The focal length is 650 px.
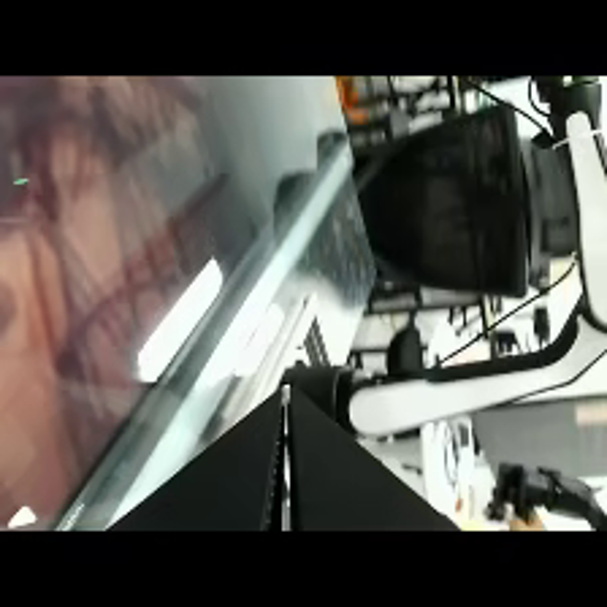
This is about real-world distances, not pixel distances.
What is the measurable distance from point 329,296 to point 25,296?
0.617 m

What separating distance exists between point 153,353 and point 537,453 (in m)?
1.459

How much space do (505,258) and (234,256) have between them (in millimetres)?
1108

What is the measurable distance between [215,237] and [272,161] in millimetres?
194

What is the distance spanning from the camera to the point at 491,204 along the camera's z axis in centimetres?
160.7

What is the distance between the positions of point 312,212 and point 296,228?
0.260 feet

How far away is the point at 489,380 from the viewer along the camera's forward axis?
2.284 feet

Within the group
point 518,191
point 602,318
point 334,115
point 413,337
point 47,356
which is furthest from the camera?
point 413,337

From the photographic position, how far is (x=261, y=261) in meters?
0.779

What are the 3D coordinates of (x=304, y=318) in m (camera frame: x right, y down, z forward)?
(0.029, 0.006, 0.857)

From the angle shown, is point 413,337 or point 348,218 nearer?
point 348,218

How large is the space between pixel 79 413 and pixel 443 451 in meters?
1.422

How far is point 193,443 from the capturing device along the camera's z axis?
2.009 feet

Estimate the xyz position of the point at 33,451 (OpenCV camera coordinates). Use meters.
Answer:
(-0.165, 0.091, 0.431)

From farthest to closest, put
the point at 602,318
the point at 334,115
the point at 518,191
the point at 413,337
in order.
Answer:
the point at 413,337 → the point at 518,191 → the point at 334,115 → the point at 602,318

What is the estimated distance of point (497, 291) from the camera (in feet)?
5.561

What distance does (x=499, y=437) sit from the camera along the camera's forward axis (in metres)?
1.739

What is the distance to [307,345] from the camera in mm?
869

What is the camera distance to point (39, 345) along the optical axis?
439 mm

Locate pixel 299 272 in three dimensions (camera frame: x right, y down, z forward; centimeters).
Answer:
(2.2, -5.7, 88.8)

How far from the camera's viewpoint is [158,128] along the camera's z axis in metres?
0.584

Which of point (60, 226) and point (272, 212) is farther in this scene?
point (272, 212)
